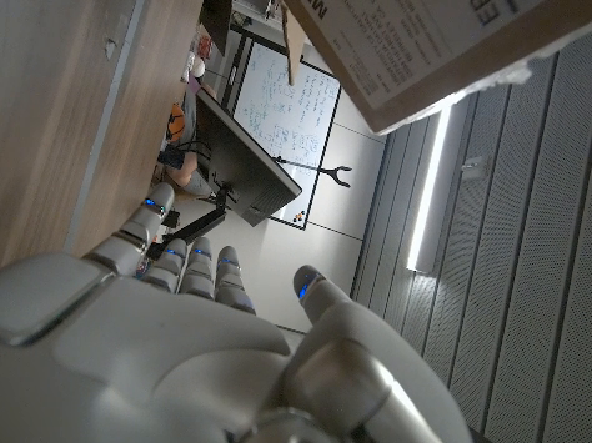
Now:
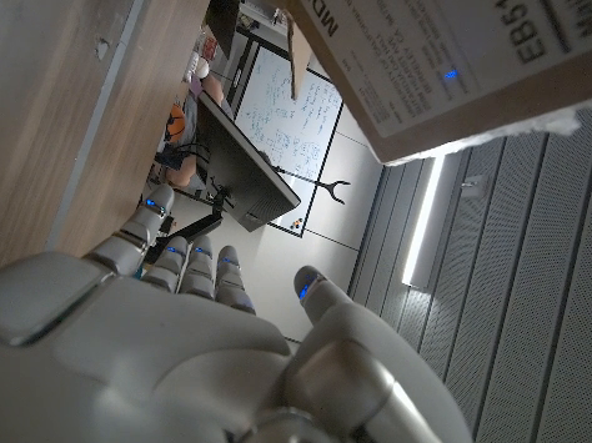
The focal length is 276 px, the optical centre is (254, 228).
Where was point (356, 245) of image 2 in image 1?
[360, 235]
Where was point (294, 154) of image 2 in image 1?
[293, 147]
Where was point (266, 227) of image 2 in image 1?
[269, 222]
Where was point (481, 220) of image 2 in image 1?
[483, 201]
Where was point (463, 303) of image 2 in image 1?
[469, 285]
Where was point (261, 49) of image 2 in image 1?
[255, 45]
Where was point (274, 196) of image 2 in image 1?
[275, 188]
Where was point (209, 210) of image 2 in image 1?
[211, 206]
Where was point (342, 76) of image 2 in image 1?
[334, 55]
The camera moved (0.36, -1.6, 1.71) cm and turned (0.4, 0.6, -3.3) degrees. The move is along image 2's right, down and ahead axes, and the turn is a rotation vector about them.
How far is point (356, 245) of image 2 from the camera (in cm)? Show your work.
Match in image 1: (360, 235)
Lens distortion: small
Without the rotation = (360, 235) rotated by (-0.4, -0.6, 3.3) degrees = (356, 243)
Shift in y = 243 − 245 = -2 px, too small to triangulate
Depth ≈ 247.3 cm
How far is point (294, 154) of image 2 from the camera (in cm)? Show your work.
Match in image 1: (293, 147)
Lens distortion: small, but non-square pixels can throw off triangulation
Depth ≈ 216.7 cm
